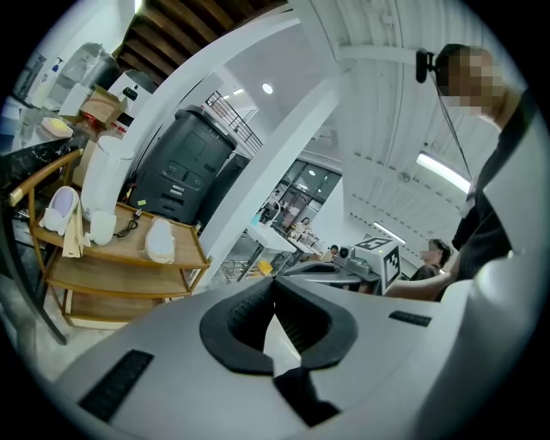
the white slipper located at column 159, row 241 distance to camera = 0.387m
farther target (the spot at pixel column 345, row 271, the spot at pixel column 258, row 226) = the spot at pixel column 258, row 226
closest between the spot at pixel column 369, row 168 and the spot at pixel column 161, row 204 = the spot at pixel column 161, row 204
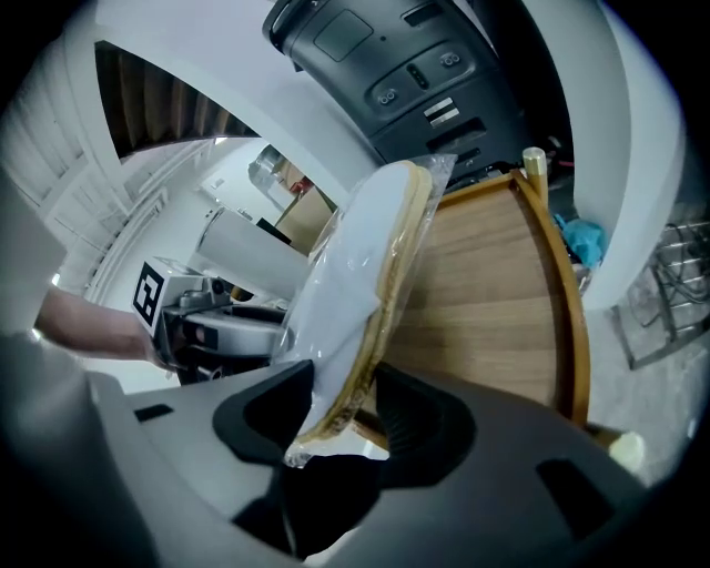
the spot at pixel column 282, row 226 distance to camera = 0.914m
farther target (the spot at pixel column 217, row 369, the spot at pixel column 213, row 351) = the spot at pixel column 217, row 369
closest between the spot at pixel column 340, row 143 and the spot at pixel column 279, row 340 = the spot at pixel column 279, row 340
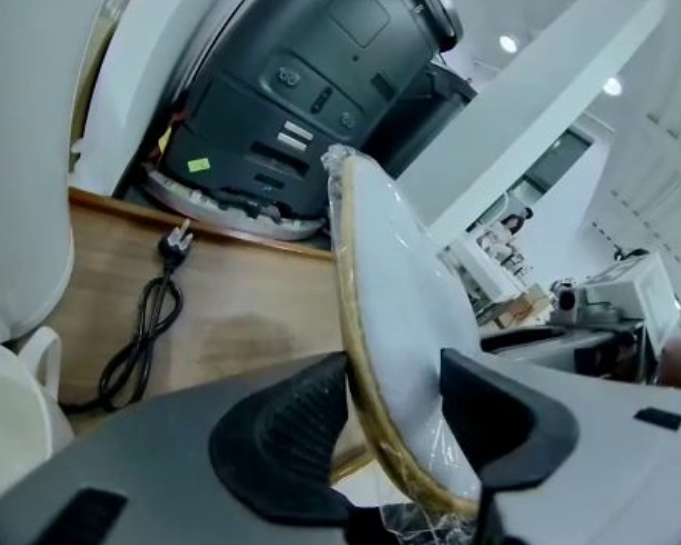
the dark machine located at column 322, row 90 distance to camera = 0.548m
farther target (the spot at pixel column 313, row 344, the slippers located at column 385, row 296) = the spot at pixel column 313, row 344
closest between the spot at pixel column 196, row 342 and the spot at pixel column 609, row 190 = the spot at pixel column 196, row 342
